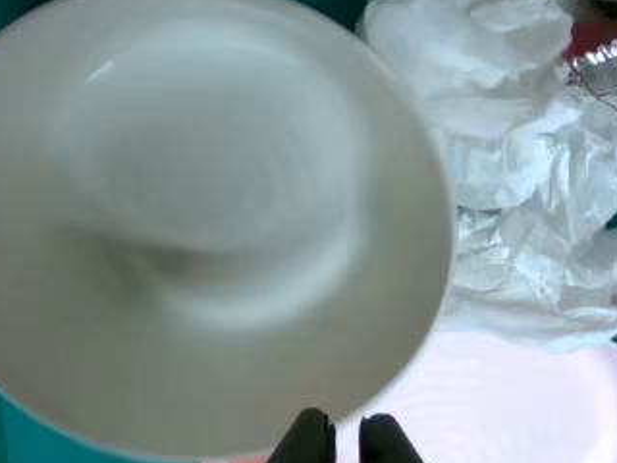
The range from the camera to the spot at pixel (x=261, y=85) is 0.162 m.
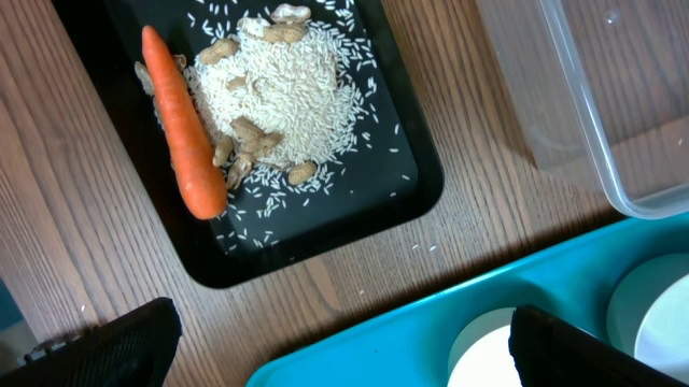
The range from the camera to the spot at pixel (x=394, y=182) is 0.262 m.
